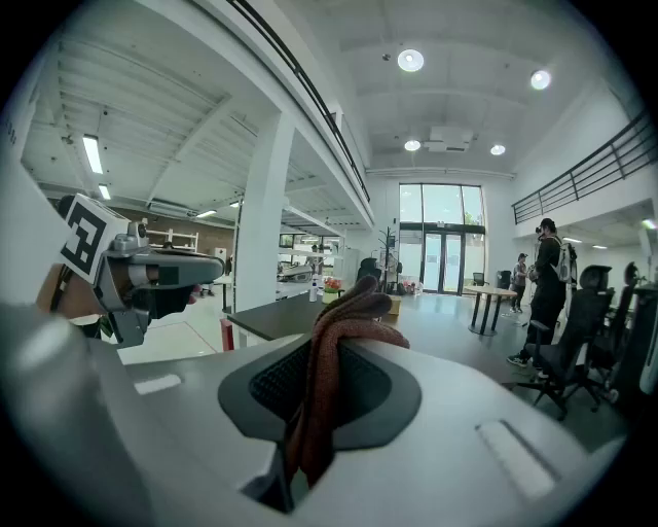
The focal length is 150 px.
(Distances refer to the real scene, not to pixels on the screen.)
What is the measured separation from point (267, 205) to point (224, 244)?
18.078ft

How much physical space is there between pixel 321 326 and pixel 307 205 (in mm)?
4551

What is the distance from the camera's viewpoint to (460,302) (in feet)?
12.869

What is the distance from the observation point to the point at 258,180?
108.0cm

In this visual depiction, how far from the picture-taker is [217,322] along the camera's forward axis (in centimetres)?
247.0

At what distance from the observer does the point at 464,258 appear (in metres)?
4.602

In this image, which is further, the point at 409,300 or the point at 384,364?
the point at 409,300

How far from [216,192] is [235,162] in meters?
1.701

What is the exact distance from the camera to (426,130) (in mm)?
3552

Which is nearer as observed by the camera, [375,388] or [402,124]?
[375,388]

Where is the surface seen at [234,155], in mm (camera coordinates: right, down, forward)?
(-1522, -1664, 2038)

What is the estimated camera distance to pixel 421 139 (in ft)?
13.132

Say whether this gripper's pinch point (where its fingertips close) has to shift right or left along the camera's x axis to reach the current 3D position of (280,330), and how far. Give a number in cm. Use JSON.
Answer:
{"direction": "left", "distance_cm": 19.8}

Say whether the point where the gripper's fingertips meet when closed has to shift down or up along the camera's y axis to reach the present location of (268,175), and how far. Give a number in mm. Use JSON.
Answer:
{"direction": "up", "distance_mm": 671}

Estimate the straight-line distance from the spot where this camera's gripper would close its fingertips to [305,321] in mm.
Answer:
704

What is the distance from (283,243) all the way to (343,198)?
4.087m

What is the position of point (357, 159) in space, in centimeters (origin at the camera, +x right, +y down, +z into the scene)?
(100.6, -337.3, 472.8)

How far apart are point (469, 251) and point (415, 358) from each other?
22.409 feet

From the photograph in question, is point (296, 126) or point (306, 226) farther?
point (306, 226)

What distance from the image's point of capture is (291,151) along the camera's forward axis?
1.683 metres

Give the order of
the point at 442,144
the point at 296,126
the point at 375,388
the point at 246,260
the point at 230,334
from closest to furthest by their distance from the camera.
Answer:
the point at 375,388 → the point at 246,260 → the point at 296,126 → the point at 230,334 → the point at 442,144

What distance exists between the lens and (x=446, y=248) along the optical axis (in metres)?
4.912

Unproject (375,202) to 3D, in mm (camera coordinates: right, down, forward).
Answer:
(1891, -2185, 5770)

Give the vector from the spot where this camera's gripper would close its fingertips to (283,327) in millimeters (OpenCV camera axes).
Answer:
(-194, 263, 539)

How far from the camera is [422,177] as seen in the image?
5092mm

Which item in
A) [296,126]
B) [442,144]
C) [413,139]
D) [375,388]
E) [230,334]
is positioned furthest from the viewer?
[413,139]

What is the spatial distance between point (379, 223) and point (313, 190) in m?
3.289
